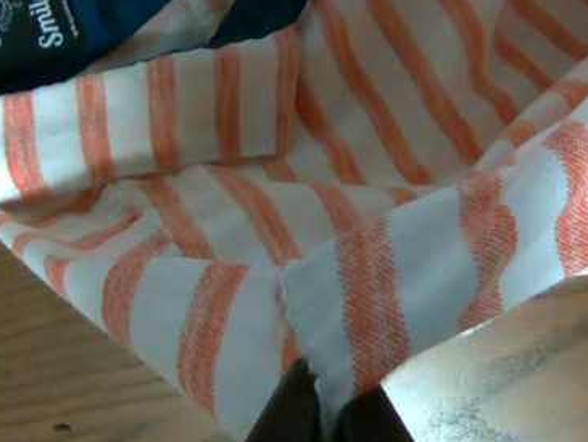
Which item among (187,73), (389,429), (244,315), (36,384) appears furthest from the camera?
(36,384)

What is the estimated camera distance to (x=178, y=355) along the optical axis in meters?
0.148

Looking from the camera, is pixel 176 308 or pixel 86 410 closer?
pixel 176 308

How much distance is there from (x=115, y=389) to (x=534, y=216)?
17.1cm

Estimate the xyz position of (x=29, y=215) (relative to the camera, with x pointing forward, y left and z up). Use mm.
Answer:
(190, 94, 2)

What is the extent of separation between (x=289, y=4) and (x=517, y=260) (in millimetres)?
119

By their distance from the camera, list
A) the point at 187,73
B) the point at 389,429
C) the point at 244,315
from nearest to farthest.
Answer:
the point at 389,429, the point at 244,315, the point at 187,73

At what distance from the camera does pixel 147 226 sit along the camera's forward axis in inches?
7.27

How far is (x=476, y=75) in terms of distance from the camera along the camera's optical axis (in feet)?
0.619

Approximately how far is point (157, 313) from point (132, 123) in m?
0.073

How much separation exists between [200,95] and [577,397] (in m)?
0.192

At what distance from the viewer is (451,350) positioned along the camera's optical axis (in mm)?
212

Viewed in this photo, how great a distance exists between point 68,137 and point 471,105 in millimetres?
144

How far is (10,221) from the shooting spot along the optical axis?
187mm

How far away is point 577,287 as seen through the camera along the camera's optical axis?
0.678 feet

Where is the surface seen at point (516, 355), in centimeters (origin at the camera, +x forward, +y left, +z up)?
(21.1, -9.1, -5.5)

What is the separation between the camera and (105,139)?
18.6 centimetres

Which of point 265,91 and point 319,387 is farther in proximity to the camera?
point 265,91

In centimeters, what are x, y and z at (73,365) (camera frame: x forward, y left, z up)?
(21.5, 8.8, -5.7)

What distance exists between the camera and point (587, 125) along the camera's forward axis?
145 mm

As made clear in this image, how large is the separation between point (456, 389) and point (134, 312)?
135mm

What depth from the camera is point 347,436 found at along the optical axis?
0.067m

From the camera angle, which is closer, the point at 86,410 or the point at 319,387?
the point at 319,387
